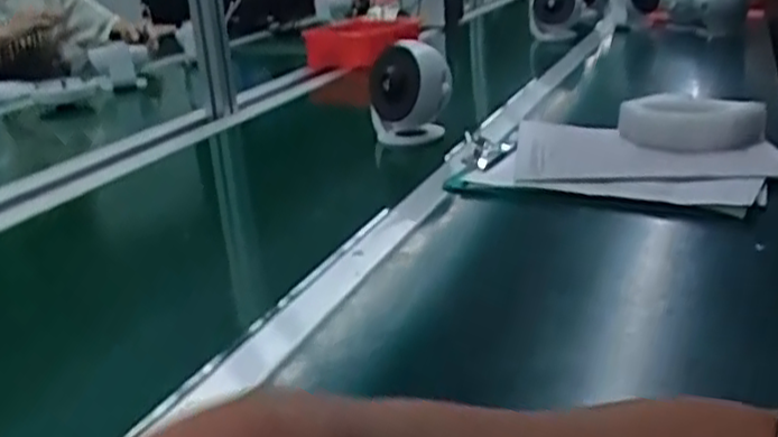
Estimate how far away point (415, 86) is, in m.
1.096
